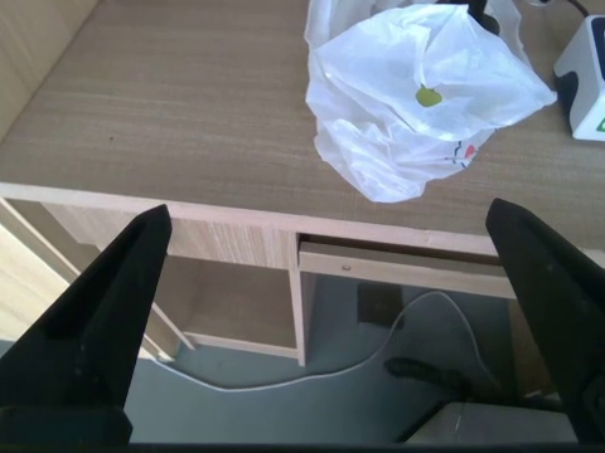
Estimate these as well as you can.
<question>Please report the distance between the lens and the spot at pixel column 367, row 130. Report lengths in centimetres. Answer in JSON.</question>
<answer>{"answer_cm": 32.8}</answer>
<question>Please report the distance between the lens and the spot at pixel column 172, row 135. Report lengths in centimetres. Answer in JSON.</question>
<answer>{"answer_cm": 41.3}</answer>
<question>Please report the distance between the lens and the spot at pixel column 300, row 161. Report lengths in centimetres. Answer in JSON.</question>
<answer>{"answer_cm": 39.2}</answer>
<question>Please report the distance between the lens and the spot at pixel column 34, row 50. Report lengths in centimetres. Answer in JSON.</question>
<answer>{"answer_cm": 44.1}</answer>
